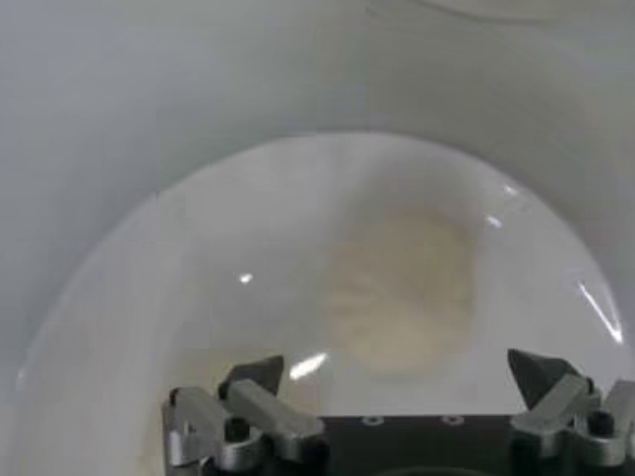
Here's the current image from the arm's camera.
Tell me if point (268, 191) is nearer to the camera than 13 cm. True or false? False
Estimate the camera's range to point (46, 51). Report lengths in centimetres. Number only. 26.0
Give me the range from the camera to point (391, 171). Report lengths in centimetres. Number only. 25.9
